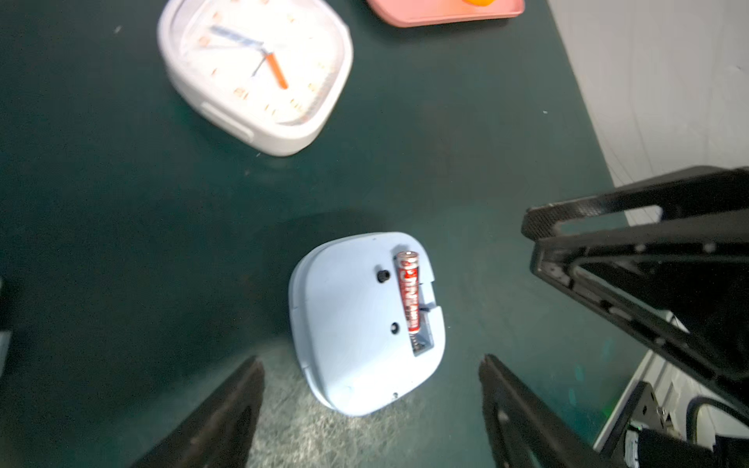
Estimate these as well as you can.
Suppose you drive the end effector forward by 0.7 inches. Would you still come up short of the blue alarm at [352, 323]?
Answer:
yes
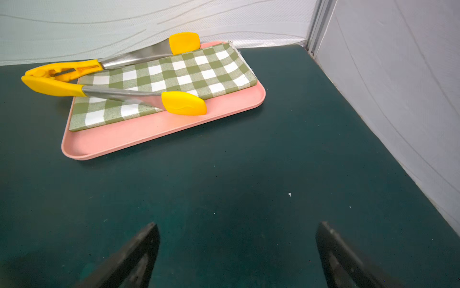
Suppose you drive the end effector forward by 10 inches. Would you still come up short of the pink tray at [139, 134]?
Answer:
no
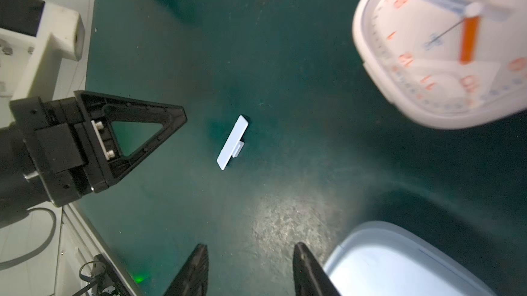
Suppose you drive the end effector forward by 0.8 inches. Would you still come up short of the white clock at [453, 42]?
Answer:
yes
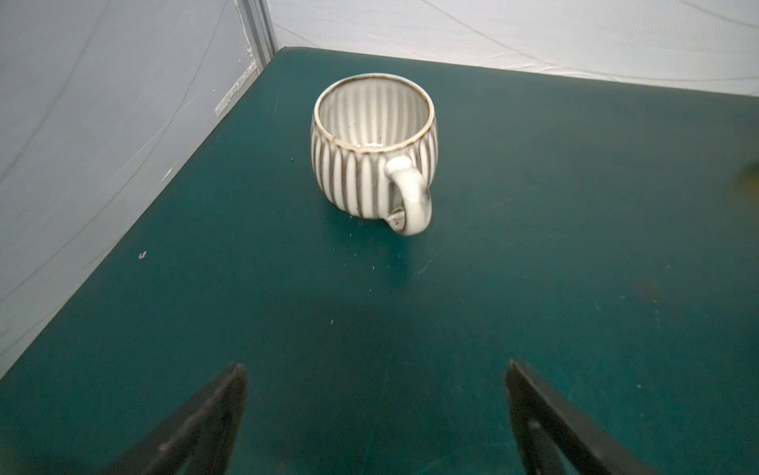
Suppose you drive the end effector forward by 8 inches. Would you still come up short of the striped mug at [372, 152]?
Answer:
no
